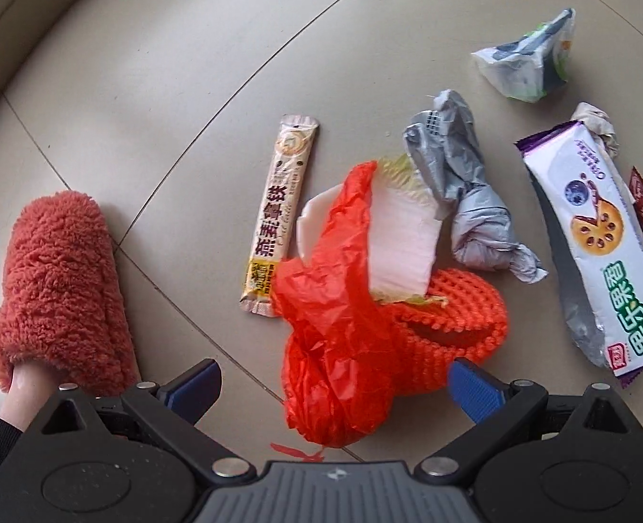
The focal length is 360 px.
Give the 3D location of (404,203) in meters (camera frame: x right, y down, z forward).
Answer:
(0.049, -0.035, 0.212)

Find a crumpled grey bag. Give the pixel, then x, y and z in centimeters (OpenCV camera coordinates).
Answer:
[468, 198], at (8.5, -3.8, 19.8)

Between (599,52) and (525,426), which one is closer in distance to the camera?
(525,426)

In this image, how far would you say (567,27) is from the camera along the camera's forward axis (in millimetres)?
183

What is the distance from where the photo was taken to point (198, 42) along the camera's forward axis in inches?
10.83

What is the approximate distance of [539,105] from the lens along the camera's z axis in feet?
0.768

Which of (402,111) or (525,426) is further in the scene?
(402,111)

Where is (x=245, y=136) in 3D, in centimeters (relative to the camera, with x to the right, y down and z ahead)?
(-5.7, -9.4, 25.7)

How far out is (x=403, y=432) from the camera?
217 mm

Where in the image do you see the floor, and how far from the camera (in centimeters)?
[149, 103], 27.3 centimeters

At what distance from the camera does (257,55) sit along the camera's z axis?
0.870 ft

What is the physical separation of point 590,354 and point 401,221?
6.23 inches

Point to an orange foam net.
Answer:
(454, 322)

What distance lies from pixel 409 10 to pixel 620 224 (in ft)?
0.793

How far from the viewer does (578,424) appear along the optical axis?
0.205 feet

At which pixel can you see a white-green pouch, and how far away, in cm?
[530,60], 18.8 cm

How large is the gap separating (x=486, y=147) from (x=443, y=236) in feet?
0.261

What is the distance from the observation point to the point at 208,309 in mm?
246

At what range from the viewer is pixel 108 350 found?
0.206 meters

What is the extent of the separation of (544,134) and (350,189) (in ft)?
0.459

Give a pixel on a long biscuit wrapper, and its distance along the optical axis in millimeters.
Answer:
[597, 246], 174 millimeters

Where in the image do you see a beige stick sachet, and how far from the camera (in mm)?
(280, 212), 239 mm
